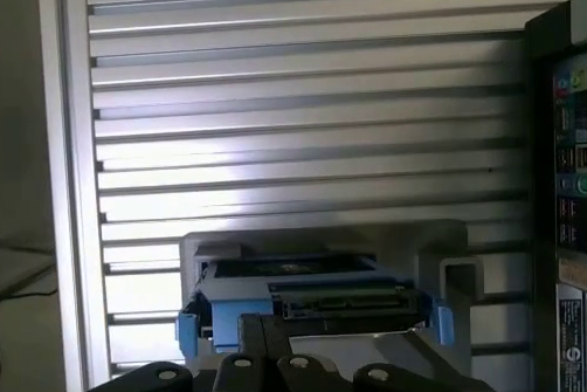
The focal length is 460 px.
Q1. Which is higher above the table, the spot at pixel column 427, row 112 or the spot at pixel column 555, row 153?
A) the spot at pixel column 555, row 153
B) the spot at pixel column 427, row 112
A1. A) the spot at pixel column 555, row 153

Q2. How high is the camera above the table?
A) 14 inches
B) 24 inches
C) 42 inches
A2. A) 14 inches

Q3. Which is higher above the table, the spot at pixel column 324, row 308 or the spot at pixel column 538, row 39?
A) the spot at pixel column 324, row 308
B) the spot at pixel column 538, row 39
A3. A) the spot at pixel column 324, row 308

